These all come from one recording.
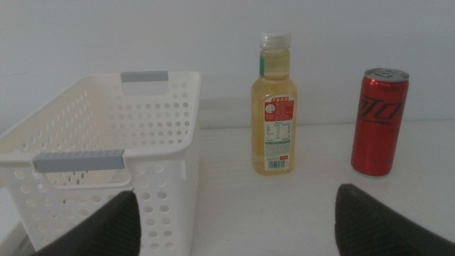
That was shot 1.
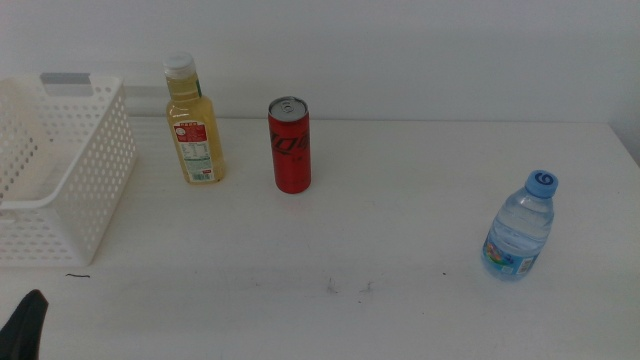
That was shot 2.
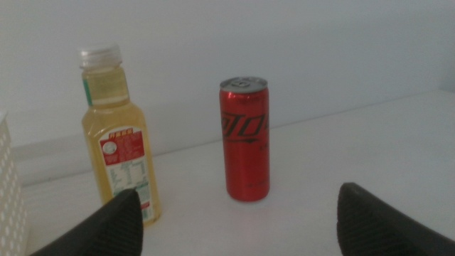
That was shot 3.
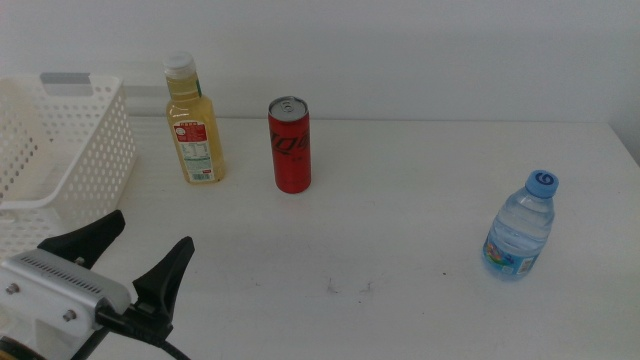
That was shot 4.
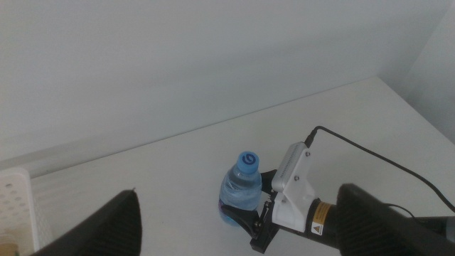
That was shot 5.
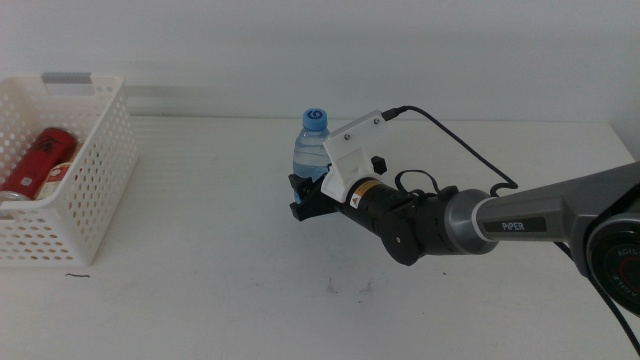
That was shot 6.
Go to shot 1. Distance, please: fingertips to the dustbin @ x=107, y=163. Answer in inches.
6.6

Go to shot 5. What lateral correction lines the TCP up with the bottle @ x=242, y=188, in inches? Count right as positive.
0.7

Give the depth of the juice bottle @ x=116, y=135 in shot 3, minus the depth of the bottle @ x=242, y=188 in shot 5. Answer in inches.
-6.2

